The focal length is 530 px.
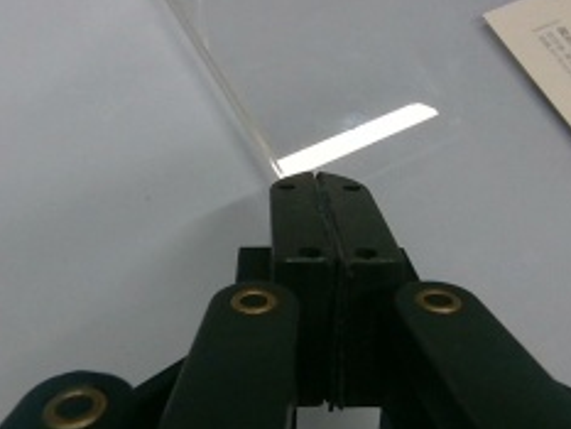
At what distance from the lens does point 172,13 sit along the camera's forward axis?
0.194 meters

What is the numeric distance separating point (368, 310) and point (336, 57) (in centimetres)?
12.7

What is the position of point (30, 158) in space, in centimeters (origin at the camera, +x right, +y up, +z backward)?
(-7.9, 1.7, -16.6)

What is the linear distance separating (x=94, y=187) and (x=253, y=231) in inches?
2.01

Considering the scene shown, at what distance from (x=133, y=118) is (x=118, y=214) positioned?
34 millimetres

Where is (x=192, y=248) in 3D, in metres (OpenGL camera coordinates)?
(-0.028, -0.011, -0.161)

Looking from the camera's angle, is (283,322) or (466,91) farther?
(466,91)

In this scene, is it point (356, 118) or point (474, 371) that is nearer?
point (474, 371)

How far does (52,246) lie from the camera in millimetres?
156

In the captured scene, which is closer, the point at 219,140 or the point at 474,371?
the point at 474,371

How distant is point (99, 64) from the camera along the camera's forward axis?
0.597ft

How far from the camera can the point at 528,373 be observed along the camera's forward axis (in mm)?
66

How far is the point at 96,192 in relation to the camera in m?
0.164

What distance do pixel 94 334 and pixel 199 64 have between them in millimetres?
97

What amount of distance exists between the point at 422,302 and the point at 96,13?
163 millimetres

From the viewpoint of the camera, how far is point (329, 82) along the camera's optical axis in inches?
7.42

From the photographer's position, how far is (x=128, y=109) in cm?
17.7

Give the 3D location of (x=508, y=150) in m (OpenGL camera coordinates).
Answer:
(0.077, 0.022, -0.185)

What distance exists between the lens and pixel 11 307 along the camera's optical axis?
0.485 feet

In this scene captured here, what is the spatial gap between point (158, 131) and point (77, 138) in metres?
0.025

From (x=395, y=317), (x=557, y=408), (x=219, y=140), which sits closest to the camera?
(x=557, y=408)

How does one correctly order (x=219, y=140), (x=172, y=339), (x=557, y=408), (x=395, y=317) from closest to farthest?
(x=557, y=408) < (x=395, y=317) < (x=172, y=339) < (x=219, y=140)

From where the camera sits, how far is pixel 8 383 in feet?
0.460
